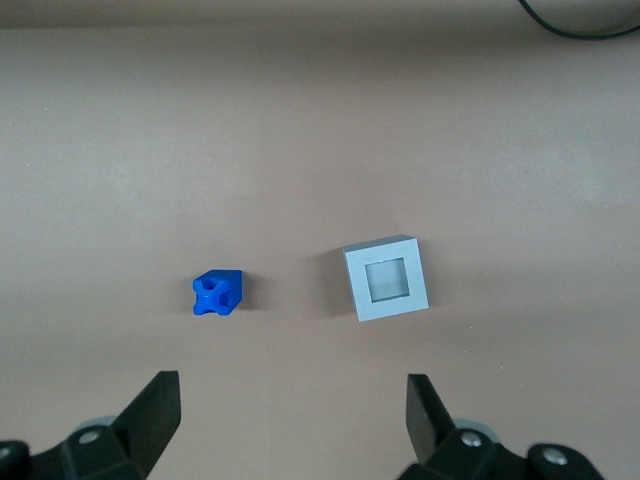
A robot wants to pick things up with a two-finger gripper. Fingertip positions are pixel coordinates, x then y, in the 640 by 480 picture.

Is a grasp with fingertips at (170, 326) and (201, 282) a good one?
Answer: No

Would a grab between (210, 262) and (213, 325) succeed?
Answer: Yes

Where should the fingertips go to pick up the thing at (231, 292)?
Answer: [[201, 319], [226, 271]]

